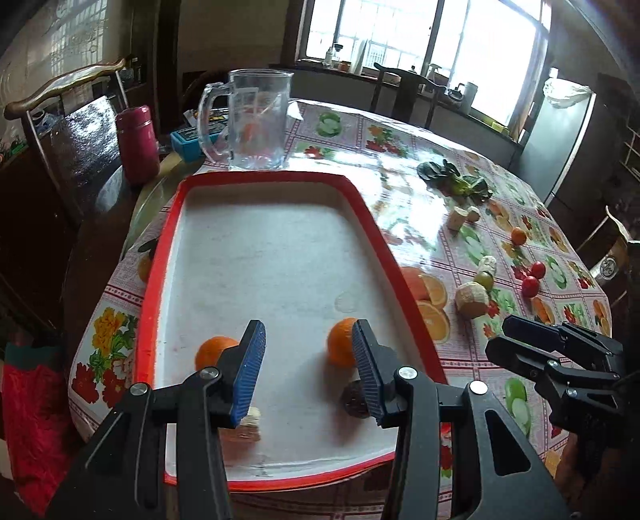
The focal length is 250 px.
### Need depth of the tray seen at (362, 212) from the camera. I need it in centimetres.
About 26.9 cm

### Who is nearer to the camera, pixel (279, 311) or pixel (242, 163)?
Pixel (279, 311)

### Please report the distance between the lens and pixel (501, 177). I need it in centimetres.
About 48.0 cm

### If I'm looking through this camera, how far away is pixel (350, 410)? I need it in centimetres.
About 13.7 cm

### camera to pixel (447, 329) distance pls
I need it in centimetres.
About 20.7 cm

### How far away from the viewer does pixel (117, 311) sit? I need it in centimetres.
About 16.9 cm

